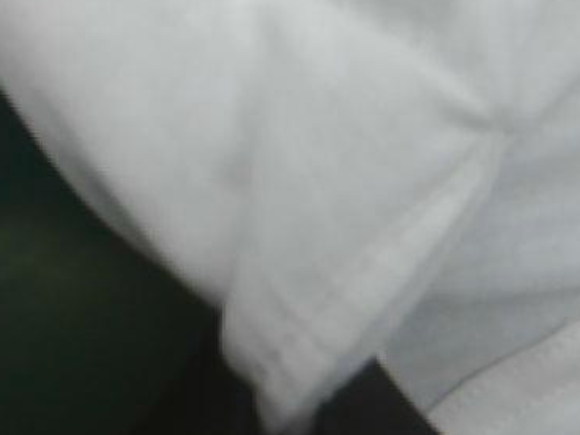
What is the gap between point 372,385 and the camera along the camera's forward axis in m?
0.090

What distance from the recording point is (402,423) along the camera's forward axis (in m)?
0.083

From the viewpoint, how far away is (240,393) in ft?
0.290

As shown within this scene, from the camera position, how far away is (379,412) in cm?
8.4
